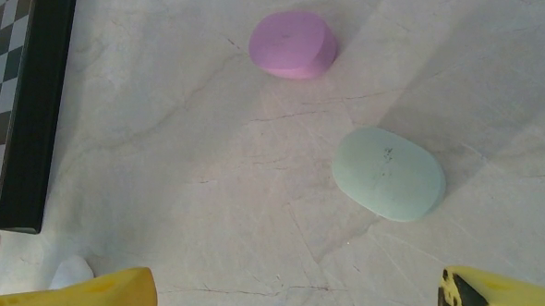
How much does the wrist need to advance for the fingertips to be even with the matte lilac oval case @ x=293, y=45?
16.6 cm
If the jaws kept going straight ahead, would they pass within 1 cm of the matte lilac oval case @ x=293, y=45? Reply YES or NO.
NO
